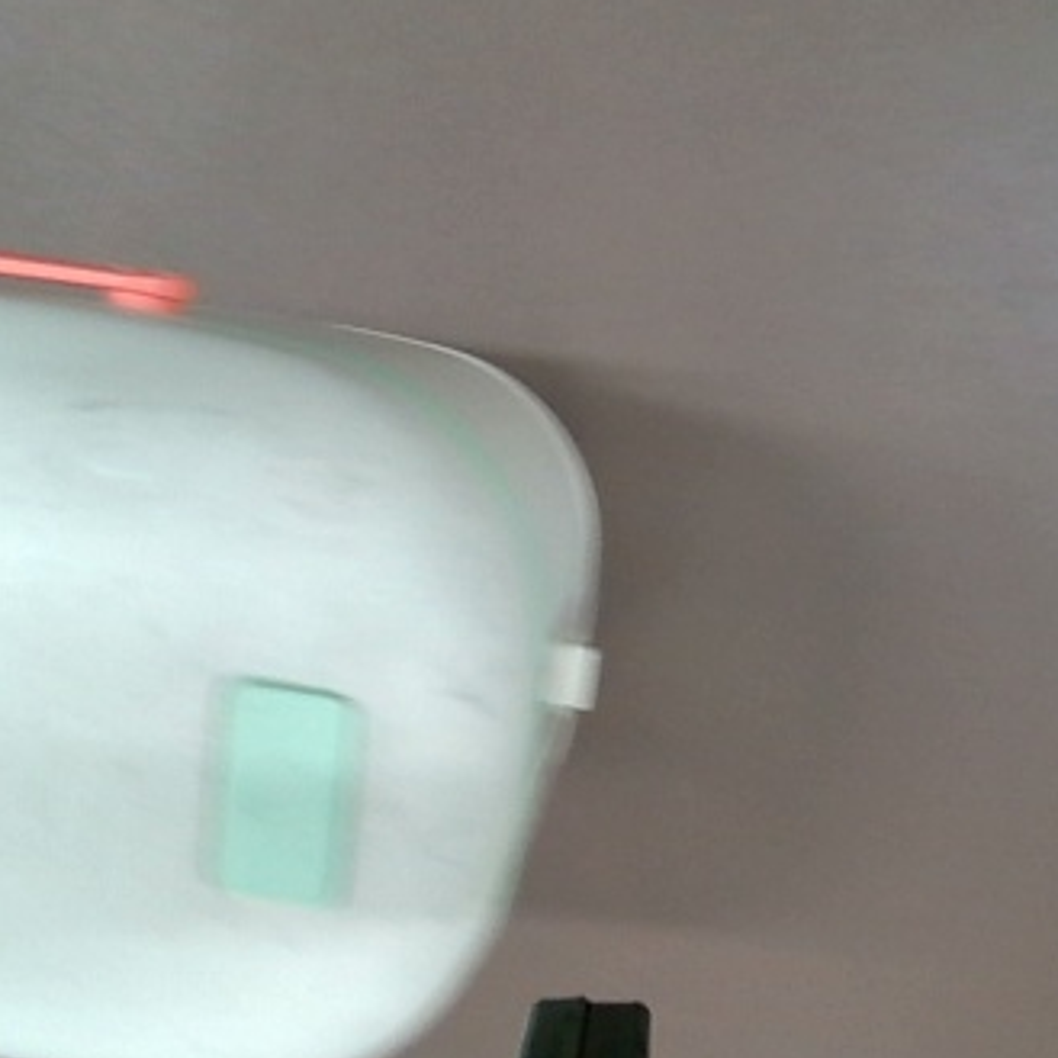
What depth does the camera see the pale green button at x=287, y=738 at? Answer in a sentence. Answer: From the lens, the pale green button at x=287, y=738 is about 24.2 cm away.
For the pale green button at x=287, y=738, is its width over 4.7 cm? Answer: no
